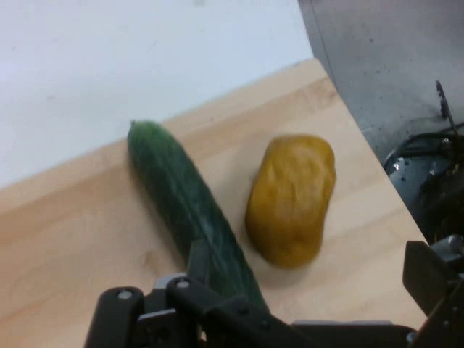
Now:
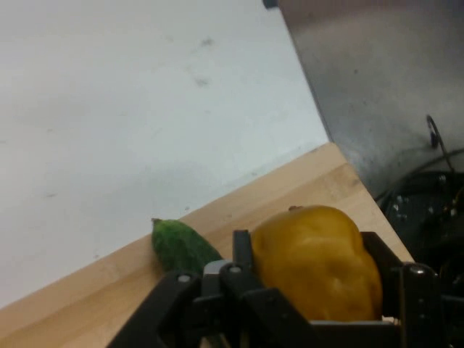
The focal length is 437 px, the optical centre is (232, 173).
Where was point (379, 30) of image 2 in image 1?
out of view
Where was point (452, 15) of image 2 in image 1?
out of view
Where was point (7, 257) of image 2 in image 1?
[7, 146]
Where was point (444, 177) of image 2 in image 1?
[447, 140]
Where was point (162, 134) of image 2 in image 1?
[155, 46]
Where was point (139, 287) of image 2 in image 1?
[124, 177]
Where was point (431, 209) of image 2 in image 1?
[432, 172]
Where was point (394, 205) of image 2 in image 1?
[394, 164]
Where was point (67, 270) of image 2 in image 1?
[59, 161]
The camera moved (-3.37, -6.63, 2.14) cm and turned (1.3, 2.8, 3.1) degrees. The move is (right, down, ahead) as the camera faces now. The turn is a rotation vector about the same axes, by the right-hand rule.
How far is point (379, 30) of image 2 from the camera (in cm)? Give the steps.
Match in image 1: out of view, so can't triangulate
Estimated depth ~ 109.3 cm
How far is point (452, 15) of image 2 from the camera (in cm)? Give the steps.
Match in image 1: out of view, so can't triangulate
Estimated depth ~ 111.0 cm
